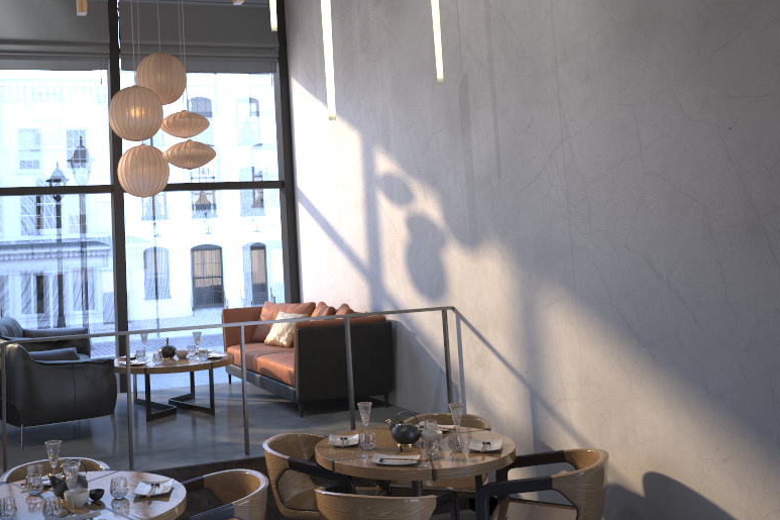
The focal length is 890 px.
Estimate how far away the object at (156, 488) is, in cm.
426.1
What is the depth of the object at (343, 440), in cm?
507.8
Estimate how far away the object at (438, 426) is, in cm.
532.5
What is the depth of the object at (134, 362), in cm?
741.2
